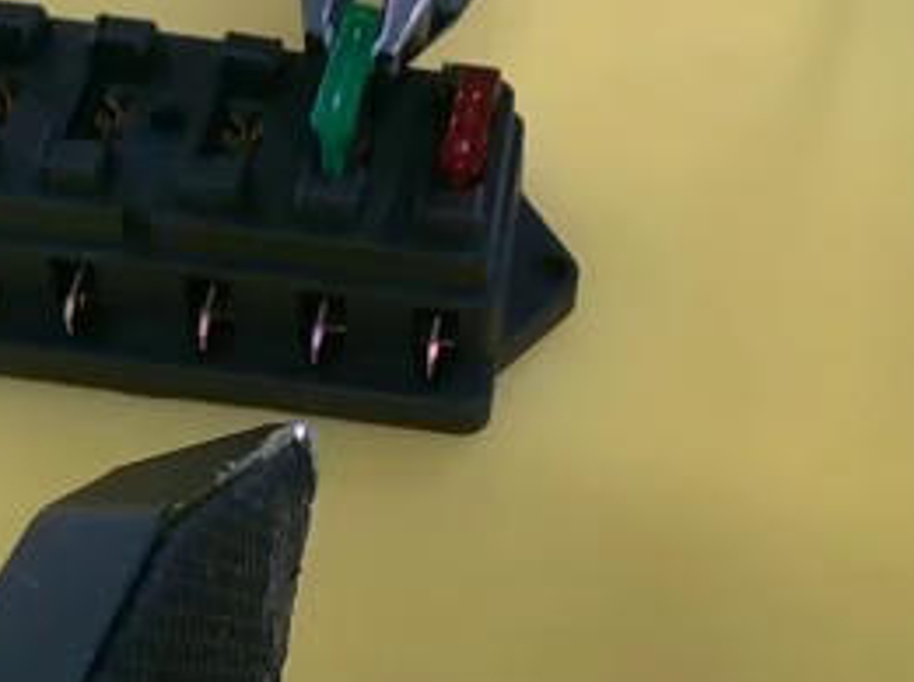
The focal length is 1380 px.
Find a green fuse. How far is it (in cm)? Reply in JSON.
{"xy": [337, 82], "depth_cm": 17.0}
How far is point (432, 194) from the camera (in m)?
0.170
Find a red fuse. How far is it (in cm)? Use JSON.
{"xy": [467, 127], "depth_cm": 17.4}
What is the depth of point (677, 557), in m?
0.182
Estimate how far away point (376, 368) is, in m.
0.180
